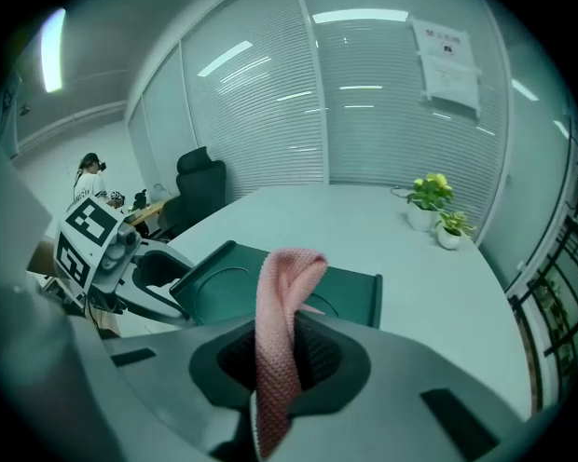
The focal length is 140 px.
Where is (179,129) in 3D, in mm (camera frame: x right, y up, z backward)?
(-1053, 1001, -996)

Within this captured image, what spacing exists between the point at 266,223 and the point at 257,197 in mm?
346

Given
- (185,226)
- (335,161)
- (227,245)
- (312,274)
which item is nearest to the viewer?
(312,274)

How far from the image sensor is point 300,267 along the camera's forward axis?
0.324ft

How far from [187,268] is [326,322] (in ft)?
0.697

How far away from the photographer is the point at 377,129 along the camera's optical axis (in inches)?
21.60

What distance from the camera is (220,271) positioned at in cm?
18.7

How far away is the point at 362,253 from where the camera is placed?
27.4cm

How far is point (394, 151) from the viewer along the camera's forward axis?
56.2 centimetres

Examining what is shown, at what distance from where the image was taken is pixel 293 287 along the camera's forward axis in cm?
9.5

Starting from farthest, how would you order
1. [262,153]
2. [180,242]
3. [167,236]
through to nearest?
[167,236] > [262,153] > [180,242]

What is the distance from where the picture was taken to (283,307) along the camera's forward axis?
0.284 feet

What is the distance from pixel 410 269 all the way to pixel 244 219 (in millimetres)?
503

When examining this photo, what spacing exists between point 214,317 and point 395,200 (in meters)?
0.670

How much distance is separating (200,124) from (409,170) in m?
1.485

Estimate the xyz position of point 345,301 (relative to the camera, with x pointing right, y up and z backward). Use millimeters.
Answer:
(57, -71, -127)

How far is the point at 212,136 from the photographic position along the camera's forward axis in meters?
0.921

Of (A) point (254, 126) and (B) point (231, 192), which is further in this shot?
(B) point (231, 192)

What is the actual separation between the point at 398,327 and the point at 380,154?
30.24 inches

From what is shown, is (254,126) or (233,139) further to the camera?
(233,139)

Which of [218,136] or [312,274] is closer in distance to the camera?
[312,274]

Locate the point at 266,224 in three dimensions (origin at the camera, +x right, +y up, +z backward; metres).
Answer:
(-0.073, 0.022, -0.444)

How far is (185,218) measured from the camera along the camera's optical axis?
1.080 meters
